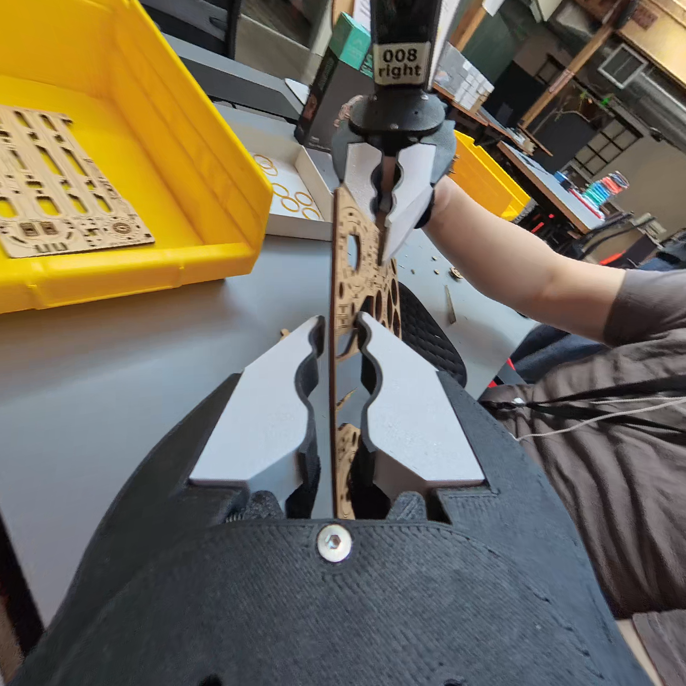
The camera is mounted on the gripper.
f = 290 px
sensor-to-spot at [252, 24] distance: 323.7 centimetres
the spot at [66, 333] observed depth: 18.9 centimetres
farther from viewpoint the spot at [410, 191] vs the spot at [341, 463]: the spot at [410, 191]
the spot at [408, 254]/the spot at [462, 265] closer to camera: the spot at [462, 265]
